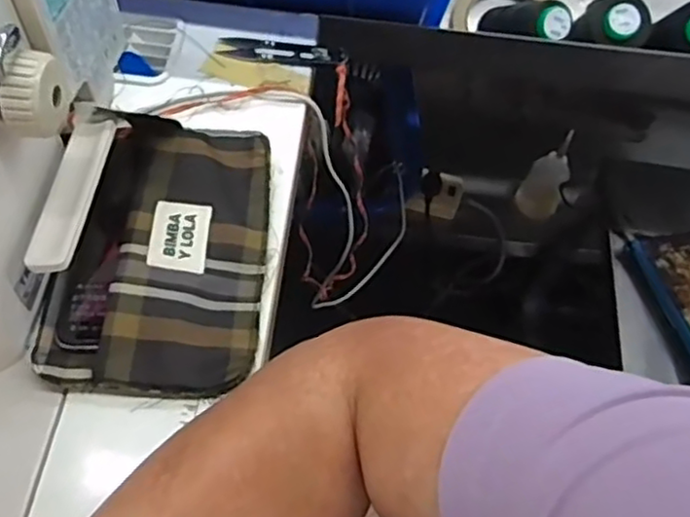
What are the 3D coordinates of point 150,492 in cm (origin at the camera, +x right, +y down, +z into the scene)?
(-8.8, 10.5, 30.2)

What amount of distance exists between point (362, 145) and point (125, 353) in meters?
0.679

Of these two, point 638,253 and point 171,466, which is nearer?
point 171,466

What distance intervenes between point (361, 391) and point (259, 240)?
159 mm

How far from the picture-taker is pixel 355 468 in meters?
0.314

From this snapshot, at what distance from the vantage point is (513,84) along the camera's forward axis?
1118 millimetres

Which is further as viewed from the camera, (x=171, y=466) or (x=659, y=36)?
(x=659, y=36)

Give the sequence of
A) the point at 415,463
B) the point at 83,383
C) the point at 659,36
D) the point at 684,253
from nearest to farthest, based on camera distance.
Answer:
1. the point at 415,463
2. the point at 83,383
3. the point at 659,36
4. the point at 684,253

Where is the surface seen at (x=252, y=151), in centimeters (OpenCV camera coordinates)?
(-6.5, -7.6, 46.9)

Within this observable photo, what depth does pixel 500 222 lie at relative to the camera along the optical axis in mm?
1064

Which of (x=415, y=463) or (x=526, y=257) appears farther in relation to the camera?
(x=526, y=257)

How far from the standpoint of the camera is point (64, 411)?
37.5 cm

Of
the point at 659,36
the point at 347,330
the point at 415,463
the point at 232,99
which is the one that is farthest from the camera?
the point at 659,36

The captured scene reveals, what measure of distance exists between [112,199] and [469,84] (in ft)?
2.645

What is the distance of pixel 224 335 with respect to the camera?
0.397 m

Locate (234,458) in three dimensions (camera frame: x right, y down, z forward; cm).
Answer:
(-5.0, 9.0, 30.0)

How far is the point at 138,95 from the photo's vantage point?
49.2cm

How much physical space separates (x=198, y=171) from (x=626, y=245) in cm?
53.9

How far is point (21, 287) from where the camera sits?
37.1 cm

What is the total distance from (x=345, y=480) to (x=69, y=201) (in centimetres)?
20.9

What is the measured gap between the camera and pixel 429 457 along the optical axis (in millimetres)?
280

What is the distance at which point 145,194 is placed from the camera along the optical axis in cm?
43.3

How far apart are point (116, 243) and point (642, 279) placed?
1.934 ft
